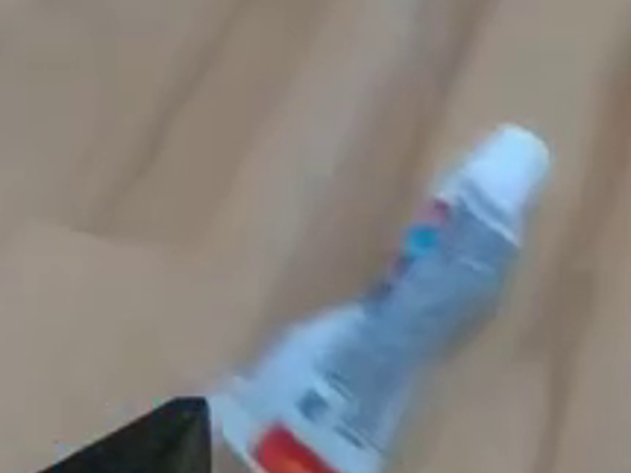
What depth would a depth sensor at the camera report for the spot at pixel [562, 448]?
[A] 0.057 metres
[B] 0.104 metres
[C] 0.350 metres
[D] 0.191 metres

[D]

How far does the camera sit from the spot at pixel [98, 198]?
[A] 0.248 metres
[B] 0.124 metres
[C] 1.001 metres
[D] 0.499 metres

[A]

Distance from camera: which is greater, the spot at pixel [68, 450] or the spot at pixel [171, 124]?
[A] the spot at pixel [68, 450]
[B] the spot at pixel [171, 124]

[B]

How far back from the lens is the spot at pixel [60, 368]?
[A] 0.218 metres
[B] 0.355 metres

[A]

